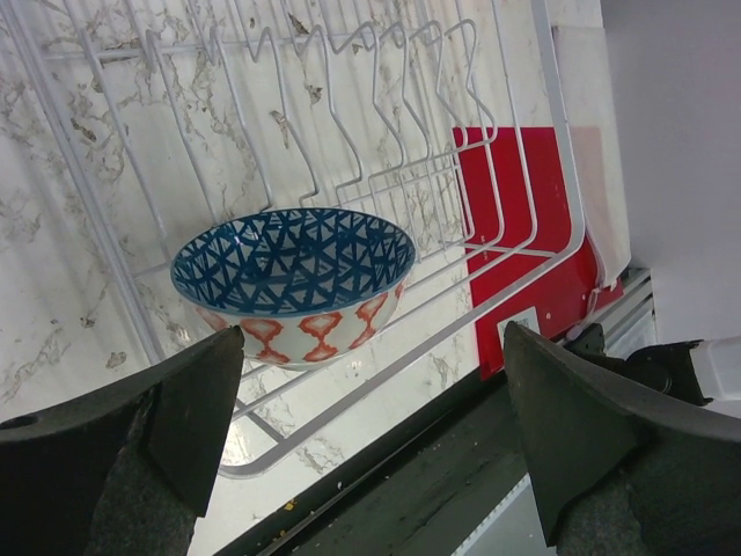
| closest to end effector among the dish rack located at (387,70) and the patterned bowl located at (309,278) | the patterned bowl |
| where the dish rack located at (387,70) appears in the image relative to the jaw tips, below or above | above |
